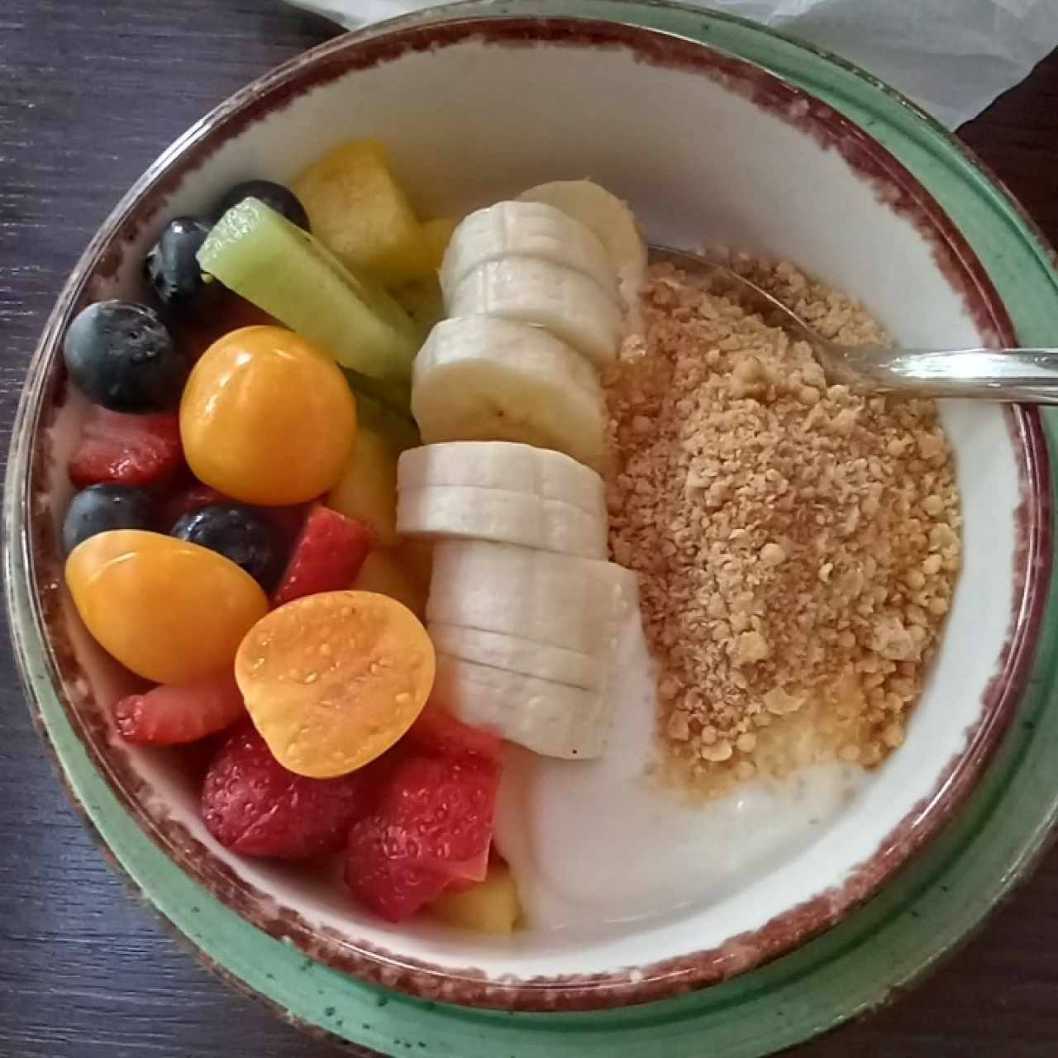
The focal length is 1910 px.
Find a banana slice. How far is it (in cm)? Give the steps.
Pixel: (503, 471)
Opposite edges: (400, 458), (603, 486)
Size in pixels = √((603 - 400)² + (486 - 458)²) = 205 px
Actual size ≈ 3.3 cm
Depth = focal length · actual size / size in pixels = 1910 · 3.3 / 205 = 30.7 cm
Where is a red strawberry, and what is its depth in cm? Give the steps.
Pixel: (276, 802)
Opposite edges: (204, 783), (350, 826)
Size in pixels = √((350 - 204)² + (826 - 783)²) = 152 px
Actual size ≈ 2.3 cm
Depth = focal length · actual size / size in pixels = 1910 · 2.3 / 152 = 28.9 cm
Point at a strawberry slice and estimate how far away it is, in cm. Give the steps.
Pixel: (423, 831)
Opposite edges: (366, 903), (483, 755)
Size in pixels = √((483 - 366)² + (903 - 755)²) = 189 px
Actual size ≈ 2.9 cm
Depth = focal length · actual size / size in pixels = 1910 · 2.9 / 189 = 29.3 cm
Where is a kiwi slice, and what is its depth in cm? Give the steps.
Pixel: (312, 293)
Opposite edges: (217, 221), (410, 367)
Size in pixels = √((410 - 217)² + (367 - 221)²) = 242 px
Actual size ≈ 4.0 cm
Depth = focal length · actual size / size in pixels = 1910 · 4.0 / 242 = 31.6 cm
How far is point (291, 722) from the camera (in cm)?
28.9
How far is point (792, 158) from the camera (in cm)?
32.4
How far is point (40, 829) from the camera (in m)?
0.33
